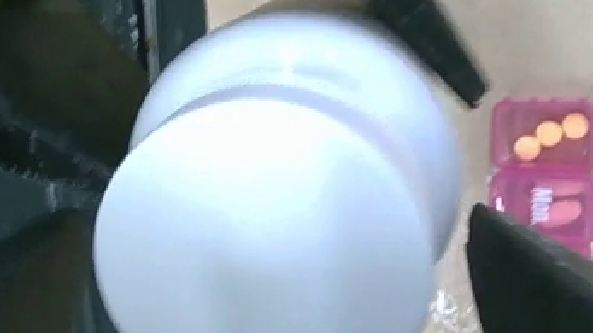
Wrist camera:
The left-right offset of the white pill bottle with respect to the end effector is 1 millimeter to the right.
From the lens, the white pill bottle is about 74 millimeters away.
